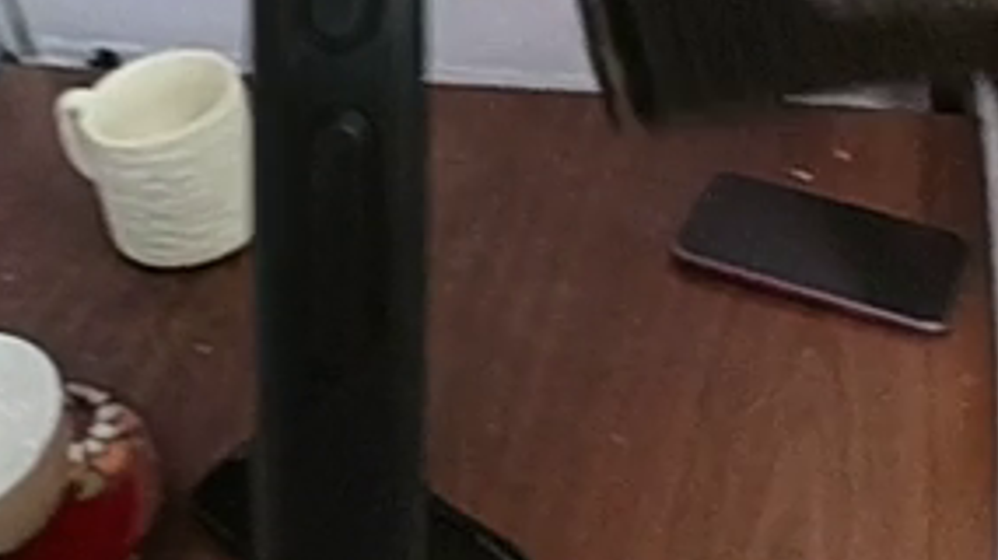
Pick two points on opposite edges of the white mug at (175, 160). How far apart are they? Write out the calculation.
Actual size: about 12.3 cm
Opposite edges: (129, 63), (221, 256)
Size in pixels = sqrt((221 - 129)^2 + (256 - 63)^2) = 214 px
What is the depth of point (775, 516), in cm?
44.4
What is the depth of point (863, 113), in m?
0.636
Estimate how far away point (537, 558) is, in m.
0.456
